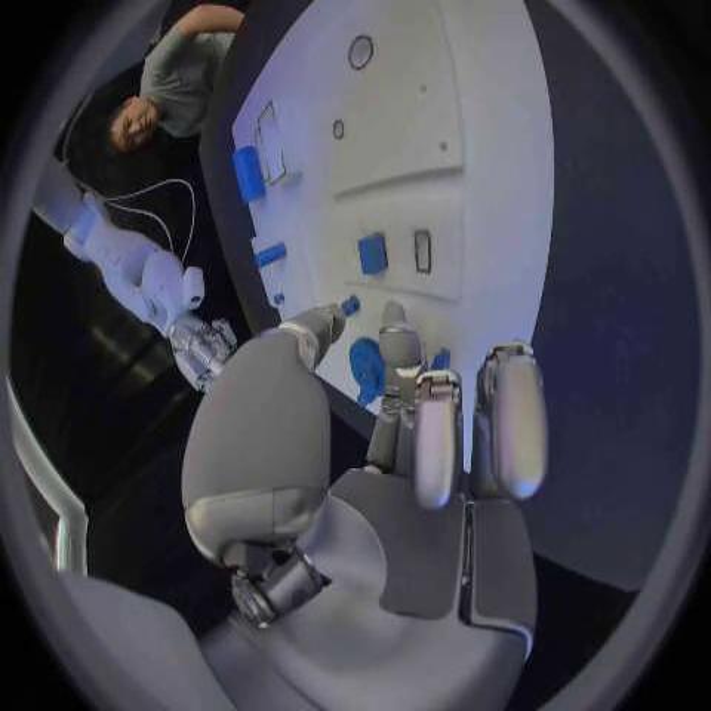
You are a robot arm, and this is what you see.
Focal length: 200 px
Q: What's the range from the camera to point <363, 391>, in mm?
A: 231 mm
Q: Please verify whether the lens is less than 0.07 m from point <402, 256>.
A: No
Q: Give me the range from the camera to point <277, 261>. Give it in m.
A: 0.281 m
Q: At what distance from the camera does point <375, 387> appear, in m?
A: 0.216 m
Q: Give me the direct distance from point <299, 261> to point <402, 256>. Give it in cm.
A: 15.4 cm
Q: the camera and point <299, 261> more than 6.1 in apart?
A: Yes
